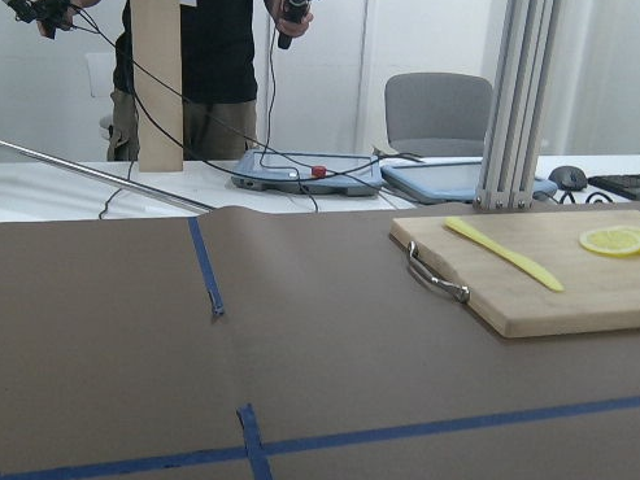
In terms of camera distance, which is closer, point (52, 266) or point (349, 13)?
point (52, 266)

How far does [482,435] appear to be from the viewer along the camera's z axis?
0.365 metres

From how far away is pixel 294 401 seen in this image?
383 millimetres

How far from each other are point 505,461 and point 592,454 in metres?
0.054

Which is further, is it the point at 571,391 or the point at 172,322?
the point at 172,322

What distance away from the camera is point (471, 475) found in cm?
33.3

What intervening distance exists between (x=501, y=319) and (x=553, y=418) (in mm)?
103

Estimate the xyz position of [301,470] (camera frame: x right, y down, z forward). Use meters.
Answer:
(-0.010, 0.124, 0.327)

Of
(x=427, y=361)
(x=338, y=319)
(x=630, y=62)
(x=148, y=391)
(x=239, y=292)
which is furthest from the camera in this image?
(x=630, y=62)

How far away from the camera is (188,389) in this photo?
386 mm

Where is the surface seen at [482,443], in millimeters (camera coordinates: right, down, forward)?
(94, 118, 359)

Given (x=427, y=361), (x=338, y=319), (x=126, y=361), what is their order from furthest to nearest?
(x=338, y=319) > (x=427, y=361) > (x=126, y=361)

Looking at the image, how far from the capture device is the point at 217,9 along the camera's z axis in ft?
4.894

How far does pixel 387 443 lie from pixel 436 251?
0.894ft

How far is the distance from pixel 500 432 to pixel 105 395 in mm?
243

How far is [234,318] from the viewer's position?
478 millimetres

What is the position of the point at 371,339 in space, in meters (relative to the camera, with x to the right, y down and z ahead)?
(0.039, 0.075, 0.462)

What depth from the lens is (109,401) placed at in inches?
14.49

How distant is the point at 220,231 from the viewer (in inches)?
25.64

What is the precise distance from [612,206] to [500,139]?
21.0cm

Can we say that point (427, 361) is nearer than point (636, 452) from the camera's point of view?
No

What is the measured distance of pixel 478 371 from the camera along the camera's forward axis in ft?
1.411

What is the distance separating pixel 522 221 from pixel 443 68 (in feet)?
7.230
